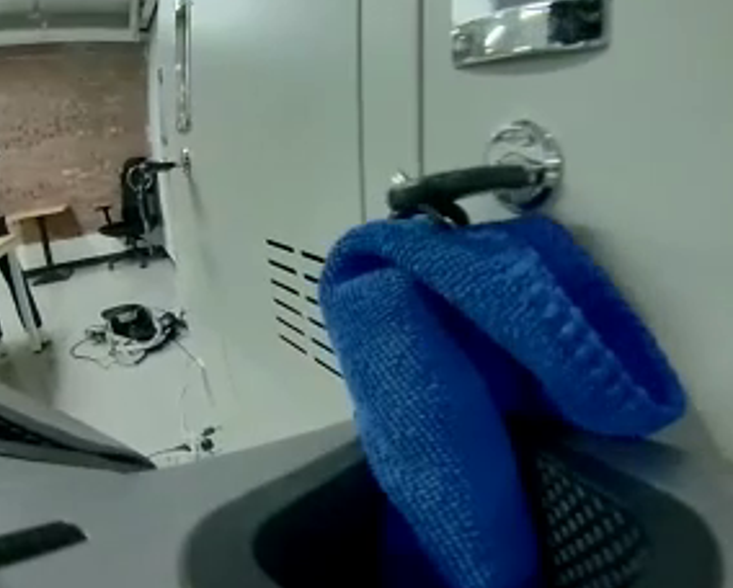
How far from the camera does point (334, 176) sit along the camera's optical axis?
143 mm

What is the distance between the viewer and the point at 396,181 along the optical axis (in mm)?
115

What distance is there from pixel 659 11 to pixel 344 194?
0.11m

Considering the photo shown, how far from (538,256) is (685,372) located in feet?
0.13

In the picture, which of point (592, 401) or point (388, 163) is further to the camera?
point (388, 163)

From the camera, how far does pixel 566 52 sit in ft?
0.20

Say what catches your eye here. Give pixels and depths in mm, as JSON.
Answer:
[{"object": "blue cloth", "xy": [486, 331], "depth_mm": 83}, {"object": "small metal latch", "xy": [514, 163], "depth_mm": 77}]

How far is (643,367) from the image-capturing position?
0.07 metres

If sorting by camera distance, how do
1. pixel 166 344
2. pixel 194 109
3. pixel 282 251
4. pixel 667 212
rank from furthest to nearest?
pixel 166 344 → pixel 194 109 → pixel 282 251 → pixel 667 212

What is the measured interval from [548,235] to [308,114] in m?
0.11

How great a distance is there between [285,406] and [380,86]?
205 millimetres

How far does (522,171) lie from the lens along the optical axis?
74 millimetres

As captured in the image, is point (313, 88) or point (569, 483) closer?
point (569, 483)

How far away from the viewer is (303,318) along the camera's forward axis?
19.5 centimetres

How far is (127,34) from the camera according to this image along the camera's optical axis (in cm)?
372.1

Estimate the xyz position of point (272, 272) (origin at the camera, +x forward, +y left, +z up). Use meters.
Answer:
(0.211, 0.050, 0.011)

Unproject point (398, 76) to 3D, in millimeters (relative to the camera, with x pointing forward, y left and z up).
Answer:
(102, -7, 63)

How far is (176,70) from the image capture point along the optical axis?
29.0 centimetres
